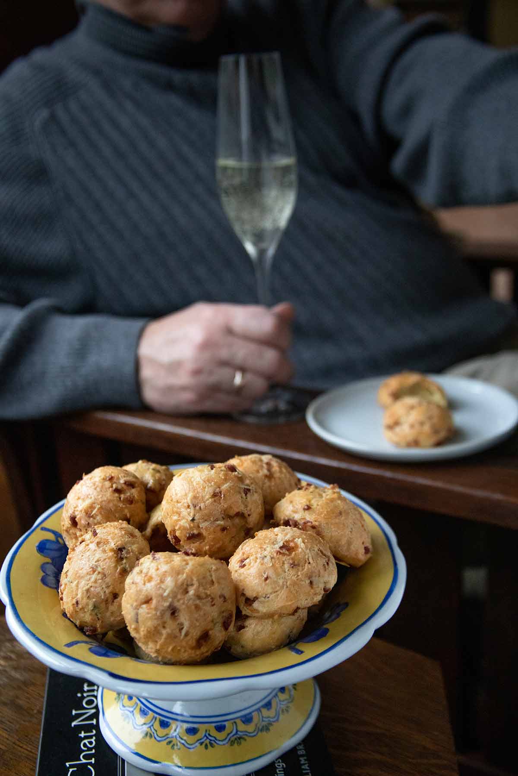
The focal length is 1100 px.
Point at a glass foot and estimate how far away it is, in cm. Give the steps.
Position in the image: (276, 407)
Opposite edges: (235, 417), (311, 396)
Size in pixels = sqrt((311 - 235)^2 + (417 - 396)^2) = 79 px
Real size: about 5.7 cm
Depth = focal length * real size / size in pixels = 1100 * 5.7 / 79 = 79.4 cm
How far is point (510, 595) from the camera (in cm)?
69.4
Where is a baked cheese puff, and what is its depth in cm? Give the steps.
Position in the image: (100, 576)
Opposite edges: (81, 628), (121, 520)
Size in pixels = sqrt((121 - 81)^2 + (628 - 520)^2) = 115 px
Real size: about 4.9 cm
Depth = focal length * real size / size in pixels = 1100 * 4.9 / 115 = 46.9 cm
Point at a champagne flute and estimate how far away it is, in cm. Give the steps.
Position in the image: (256, 182)
Opposite edges: (247, 54), (275, 420)
Size in pixels = sqrt((275 - 247)^2 + (420 - 54)^2) = 367 px
Real size: about 24.6 cm
Depth = focal length * real size / size in pixels = 1100 * 24.6 / 367 = 73.7 cm
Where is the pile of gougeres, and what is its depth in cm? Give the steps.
Position in the image: (203, 554)
Opposite edges: (64, 568), (371, 542)
Size in pixels = sqrt((371 - 64)^2 + (568 - 542)^2) = 308 px
Real size: about 13.3 cm
Depth = focal length * real size / size in pixels = 1100 * 13.3 / 308 = 47.5 cm
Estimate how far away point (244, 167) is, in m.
0.730
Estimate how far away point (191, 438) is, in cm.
77.0
